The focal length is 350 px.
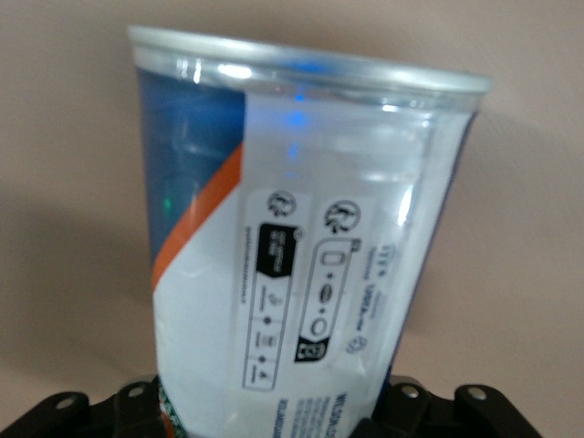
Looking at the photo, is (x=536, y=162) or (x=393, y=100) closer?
(x=393, y=100)

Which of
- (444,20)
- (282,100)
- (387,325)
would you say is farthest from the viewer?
(444,20)

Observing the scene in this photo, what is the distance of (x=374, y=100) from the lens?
86mm

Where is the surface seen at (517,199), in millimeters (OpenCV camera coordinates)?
(92, -9, 144)

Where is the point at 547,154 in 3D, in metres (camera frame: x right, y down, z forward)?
(0.099, -0.026, 0.137)

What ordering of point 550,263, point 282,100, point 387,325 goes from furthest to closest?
point 550,263, point 387,325, point 282,100

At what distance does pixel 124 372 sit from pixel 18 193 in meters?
0.115

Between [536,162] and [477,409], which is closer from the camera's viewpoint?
[477,409]

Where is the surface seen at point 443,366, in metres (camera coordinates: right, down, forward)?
(0.075, 0.074, 0.178)

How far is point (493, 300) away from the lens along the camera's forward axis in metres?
0.161

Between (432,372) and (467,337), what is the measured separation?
27 mm

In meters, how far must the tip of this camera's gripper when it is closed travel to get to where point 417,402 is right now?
0.075

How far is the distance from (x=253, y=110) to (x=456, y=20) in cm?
9.4

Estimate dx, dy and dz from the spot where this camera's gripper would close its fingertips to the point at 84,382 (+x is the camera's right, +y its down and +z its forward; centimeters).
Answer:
(-11.8, 4.0, 5.1)

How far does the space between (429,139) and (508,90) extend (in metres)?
0.064

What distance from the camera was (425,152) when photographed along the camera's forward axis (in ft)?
0.303

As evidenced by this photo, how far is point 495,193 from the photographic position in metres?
0.144

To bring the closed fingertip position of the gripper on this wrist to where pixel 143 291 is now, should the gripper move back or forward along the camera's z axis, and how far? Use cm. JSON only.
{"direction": "forward", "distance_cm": 2.1}

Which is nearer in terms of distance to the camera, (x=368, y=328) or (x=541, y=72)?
(x=368, y=328)

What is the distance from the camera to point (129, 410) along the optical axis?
3.98 inches

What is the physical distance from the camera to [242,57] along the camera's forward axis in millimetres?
87

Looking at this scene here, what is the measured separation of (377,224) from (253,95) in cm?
4.2

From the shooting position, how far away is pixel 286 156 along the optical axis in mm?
78

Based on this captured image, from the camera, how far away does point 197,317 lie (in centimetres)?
8.9

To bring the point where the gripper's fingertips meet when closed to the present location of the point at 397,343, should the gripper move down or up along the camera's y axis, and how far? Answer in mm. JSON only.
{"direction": "up", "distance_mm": 19}

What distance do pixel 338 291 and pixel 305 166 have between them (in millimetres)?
32

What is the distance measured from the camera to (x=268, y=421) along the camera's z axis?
3.61 inches
